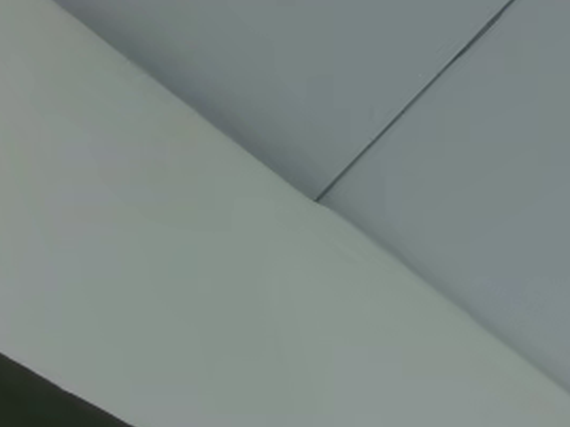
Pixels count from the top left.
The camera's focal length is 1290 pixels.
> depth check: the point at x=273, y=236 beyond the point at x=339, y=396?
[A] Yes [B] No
[A] Yes
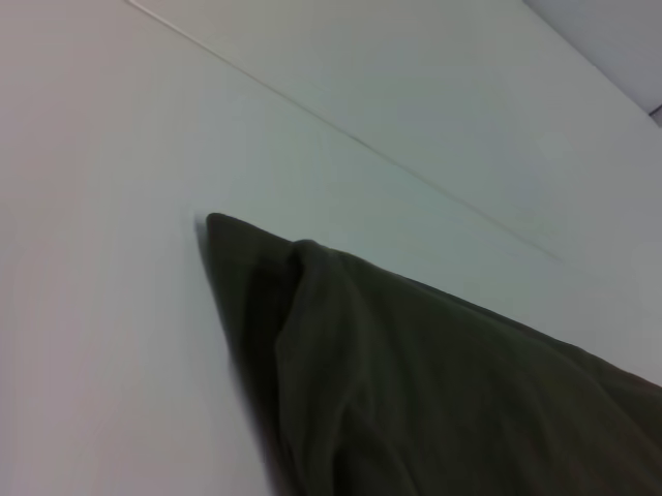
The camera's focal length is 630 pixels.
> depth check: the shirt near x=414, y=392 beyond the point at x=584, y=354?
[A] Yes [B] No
[B] No
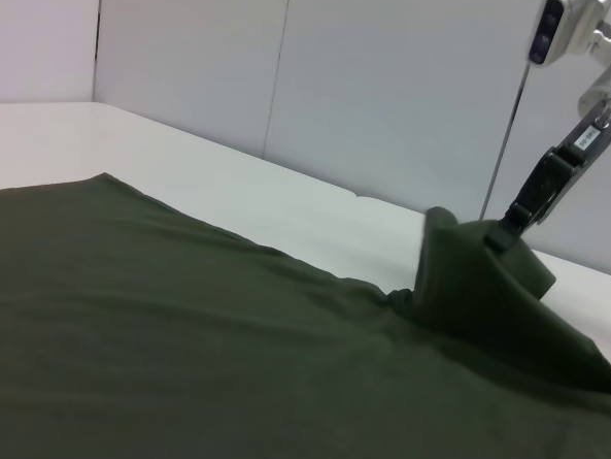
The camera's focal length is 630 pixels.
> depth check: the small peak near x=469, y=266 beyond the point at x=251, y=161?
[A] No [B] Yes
[A] No
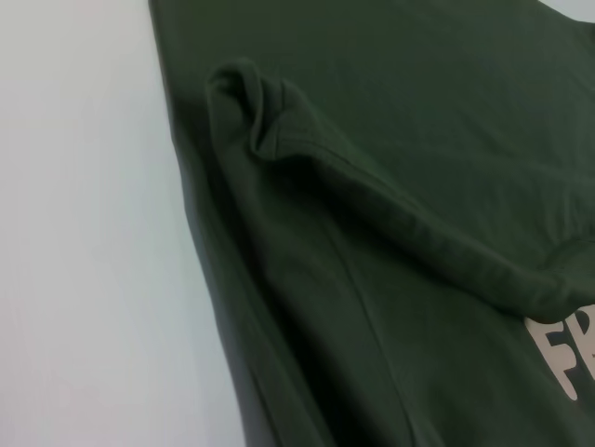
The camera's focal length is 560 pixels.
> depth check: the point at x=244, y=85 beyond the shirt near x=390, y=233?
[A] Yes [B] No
[B] No
